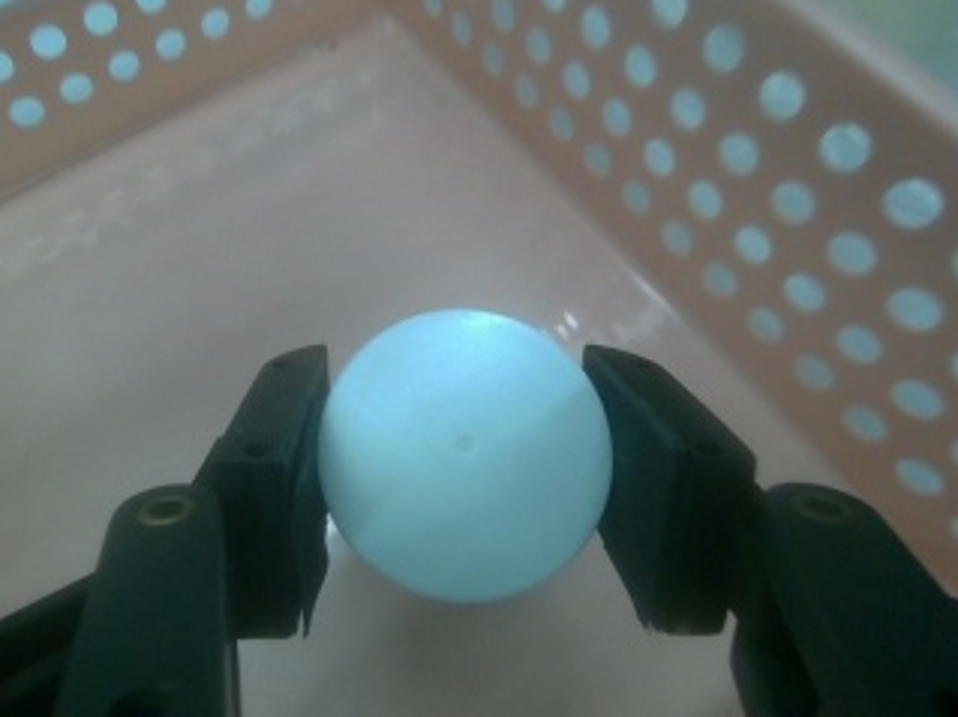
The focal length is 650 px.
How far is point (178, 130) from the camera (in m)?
0.204
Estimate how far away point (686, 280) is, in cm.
17.1
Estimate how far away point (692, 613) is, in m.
0.074
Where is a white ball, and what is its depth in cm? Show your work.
Position in the image: (463, 454)
Endpoints: (465, 310), (465, 601)
Size in pixels = 601 - 310 = 291 px
Physical size: about 3.4 cm
Depth = focal length * physical size / size in pixels = 650 * 3.4 / 291 = 7.6 cm
